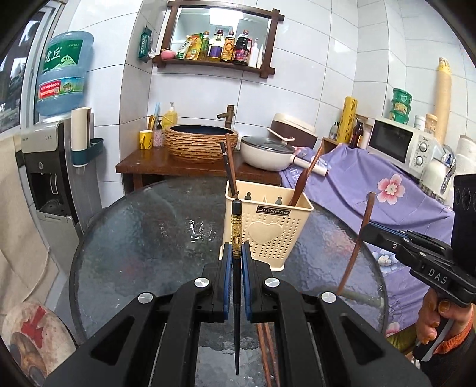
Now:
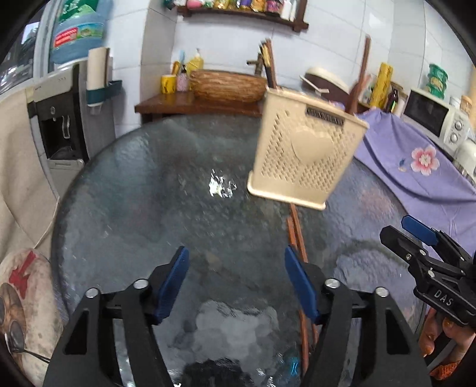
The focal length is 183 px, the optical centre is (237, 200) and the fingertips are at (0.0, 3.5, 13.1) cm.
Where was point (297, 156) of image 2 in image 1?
[254, 240]
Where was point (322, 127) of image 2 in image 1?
[272, 218]
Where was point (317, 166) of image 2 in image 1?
[272, 244]
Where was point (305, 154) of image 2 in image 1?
[260, 239]
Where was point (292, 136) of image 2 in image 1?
[248, 227]
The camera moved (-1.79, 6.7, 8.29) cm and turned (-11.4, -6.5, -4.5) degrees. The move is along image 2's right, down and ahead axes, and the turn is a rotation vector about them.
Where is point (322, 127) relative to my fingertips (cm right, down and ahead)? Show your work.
In image 1: (272, 218)
Lens distortion: too large to triangulate
Depth by eye ≈ 19.2 cm
Right of the camera ≈ 10.3 cm
Down from the camera ≈ -8.8 cm
From the fingertips = (right, down, depth) - fingertips = (10.3, -8.8, 19.2) - (0.0, 3.5, 13.1) = (10.3, -12.3, 6.1) cm
Is that point where the fingertips would close? no
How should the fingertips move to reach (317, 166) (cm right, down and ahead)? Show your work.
In image 1: (272, 244)
Lens distortion: too large to triangulate
Depth by eye ≈ 23.0 cm
Right of the camera ≈ 10.9 cm
Down from the camera ≈ -4.6 cm
From the fingertips = (right, down, depth) - fingertips = (10.9, -4.6, 23.0) - (0.0, 3.5, 13.1) = (10.9, -8.1, 9.9) cm
Is that point where the fingertips would close? no
